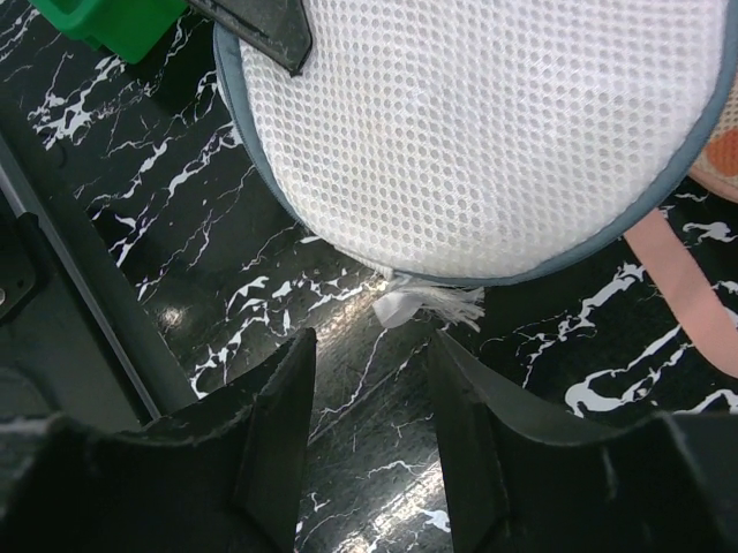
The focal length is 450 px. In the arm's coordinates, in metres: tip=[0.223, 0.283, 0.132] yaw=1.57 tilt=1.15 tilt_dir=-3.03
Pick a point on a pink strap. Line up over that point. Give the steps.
Pink strap: at (670, 264)
Spot straight below the gripper: (424, 367)
Offset right in the image: about 0.132 m
Offset up in the image: about 0.047 m
Image right, in the arm's axes = (cos(yaw), sin(yaw)) = (cos(1.57), sin(1.57)) = (0.001, 1.000)
Image up, in the arm's axes = (-sin(yaw), cos(yaw)) = (-1.000, 0.001)
Move = offset right * image right + offset up * image up = 0.132 * (0.001, 1.000) + 0.047 * (-1.000, 0.001) = (-0.047, 0.132) m
Goal = tip + move = (0.223, 0.283) + (-0.047, 0.132) = (0.176, 0.415) m
Distance to move = sqrt((-0.047)^2 + 0.132^2) = 0.140 m
Lined up before the move (within 0.02 m)? 0.140 >= 0.02, so no
